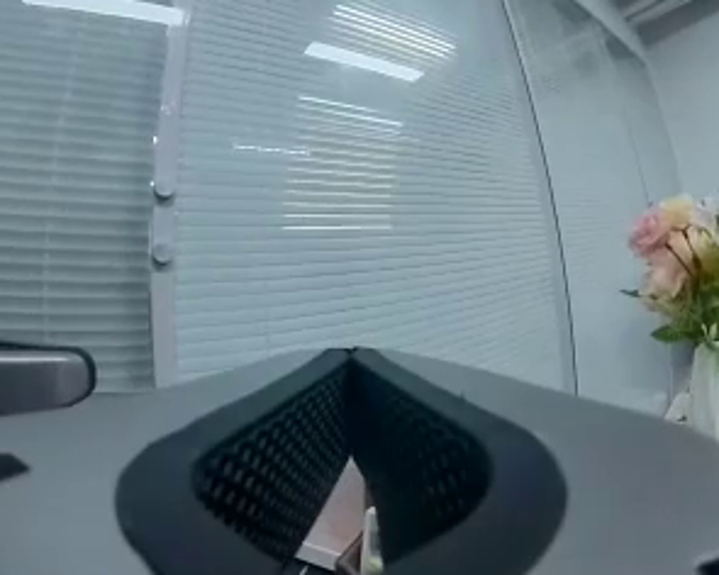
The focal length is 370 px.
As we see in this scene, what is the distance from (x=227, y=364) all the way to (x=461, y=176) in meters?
0.664

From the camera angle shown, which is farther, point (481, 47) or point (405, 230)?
point (481, 47)

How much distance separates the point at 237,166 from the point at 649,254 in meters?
0.575

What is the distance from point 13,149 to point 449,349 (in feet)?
2.899

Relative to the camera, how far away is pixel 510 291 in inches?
37.53

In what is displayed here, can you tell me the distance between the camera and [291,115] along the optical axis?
621 mm

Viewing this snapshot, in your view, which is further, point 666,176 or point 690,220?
point 666,176

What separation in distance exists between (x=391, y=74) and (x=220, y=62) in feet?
1.314

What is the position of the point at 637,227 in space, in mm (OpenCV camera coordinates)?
(247, -38, 284)

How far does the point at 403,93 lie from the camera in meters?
0.763

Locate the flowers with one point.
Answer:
(703, 264)

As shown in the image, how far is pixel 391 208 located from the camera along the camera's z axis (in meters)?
0.745

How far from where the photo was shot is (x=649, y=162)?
1.765 m

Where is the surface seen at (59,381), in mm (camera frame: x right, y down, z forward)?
(-132, 50, 144)

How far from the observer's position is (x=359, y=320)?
710mm

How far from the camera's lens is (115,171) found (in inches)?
18.56

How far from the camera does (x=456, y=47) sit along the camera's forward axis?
87.8 cm

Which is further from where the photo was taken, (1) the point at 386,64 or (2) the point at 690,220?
(1) the point at 386,64
